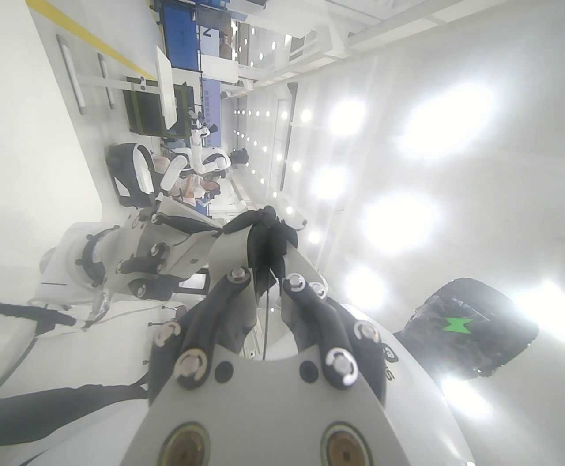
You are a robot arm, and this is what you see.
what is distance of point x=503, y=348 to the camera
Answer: ~0.35 metres
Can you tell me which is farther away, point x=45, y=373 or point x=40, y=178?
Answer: point x=45, y=373
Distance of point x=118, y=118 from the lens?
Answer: ~2.25 metres
